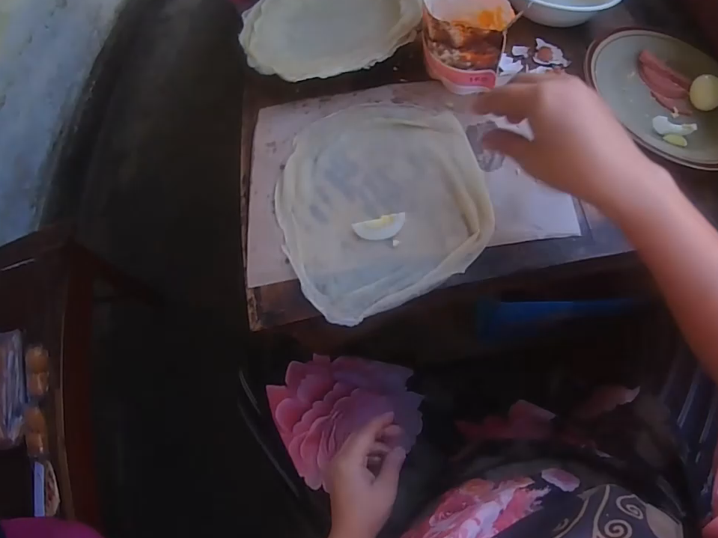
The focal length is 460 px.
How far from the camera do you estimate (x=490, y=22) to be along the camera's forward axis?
0.422 meters

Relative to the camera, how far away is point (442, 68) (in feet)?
1.388

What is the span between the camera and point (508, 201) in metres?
0.389

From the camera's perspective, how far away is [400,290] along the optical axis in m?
0.376

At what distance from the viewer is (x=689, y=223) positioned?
0.240 meters

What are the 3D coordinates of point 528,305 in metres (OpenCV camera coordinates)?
(0.229, 0.049, 0.594)

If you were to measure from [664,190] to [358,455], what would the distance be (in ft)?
1.128

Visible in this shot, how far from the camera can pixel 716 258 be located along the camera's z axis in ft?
0.766

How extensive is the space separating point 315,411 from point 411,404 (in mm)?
141

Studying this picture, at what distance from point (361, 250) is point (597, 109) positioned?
0.217 meters

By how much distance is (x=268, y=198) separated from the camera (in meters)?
0.426

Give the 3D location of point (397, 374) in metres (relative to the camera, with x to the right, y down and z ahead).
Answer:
(0.051, 0.143, 0.619)

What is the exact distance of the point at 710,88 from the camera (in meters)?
0.373

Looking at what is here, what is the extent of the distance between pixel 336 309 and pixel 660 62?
44.3 centimetres

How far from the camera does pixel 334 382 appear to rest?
21.70 inches

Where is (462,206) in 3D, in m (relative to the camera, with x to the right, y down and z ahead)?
(0.087, -0.054, 0.391)
